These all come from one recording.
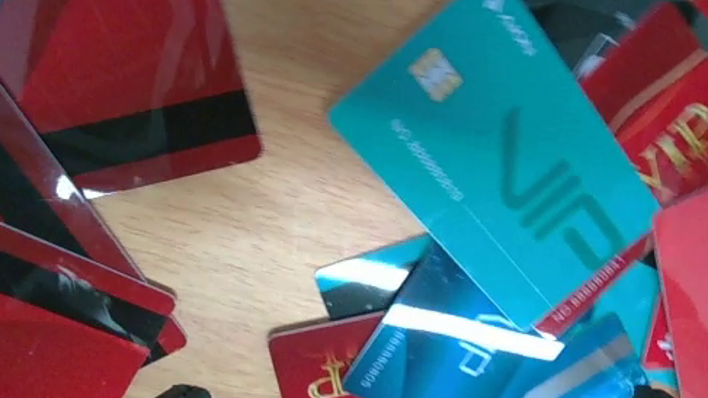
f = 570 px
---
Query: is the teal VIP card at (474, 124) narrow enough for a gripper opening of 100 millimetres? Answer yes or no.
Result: Yes
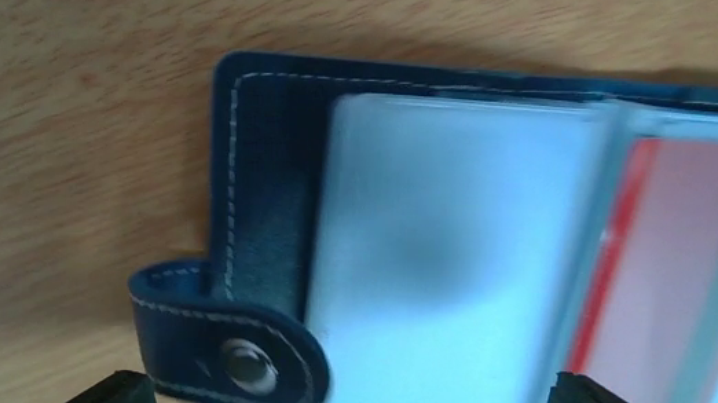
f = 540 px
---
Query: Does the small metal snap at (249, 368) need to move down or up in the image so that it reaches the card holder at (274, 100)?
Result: Up
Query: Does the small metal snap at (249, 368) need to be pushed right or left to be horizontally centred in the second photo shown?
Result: Right
